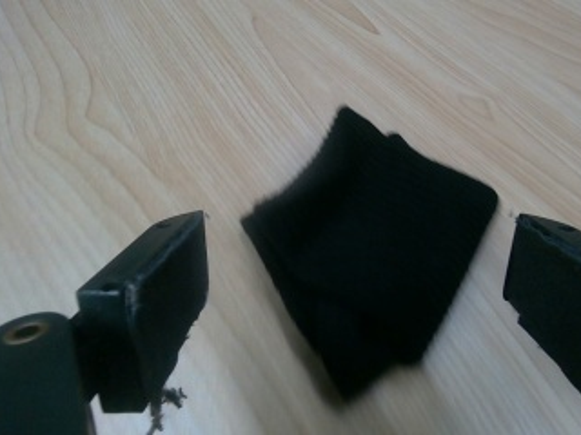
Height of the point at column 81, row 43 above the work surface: 0 centimetres.
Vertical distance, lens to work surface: 15 centimetres.
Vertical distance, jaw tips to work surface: 5 centimetres.
